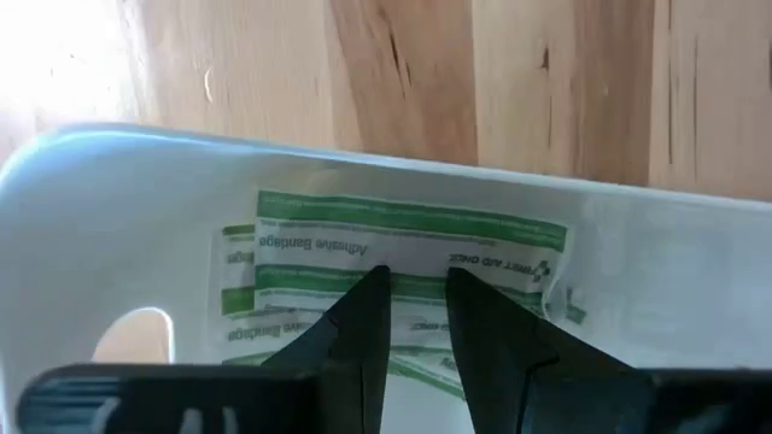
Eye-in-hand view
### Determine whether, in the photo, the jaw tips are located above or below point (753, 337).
Above

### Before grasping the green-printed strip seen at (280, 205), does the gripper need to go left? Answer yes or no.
Yes

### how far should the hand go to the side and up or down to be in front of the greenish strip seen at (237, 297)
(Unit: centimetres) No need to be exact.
left by 6, then down by 1

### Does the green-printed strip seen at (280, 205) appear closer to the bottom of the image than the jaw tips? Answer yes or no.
No

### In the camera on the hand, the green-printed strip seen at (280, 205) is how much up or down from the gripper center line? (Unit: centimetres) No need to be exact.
up by 2

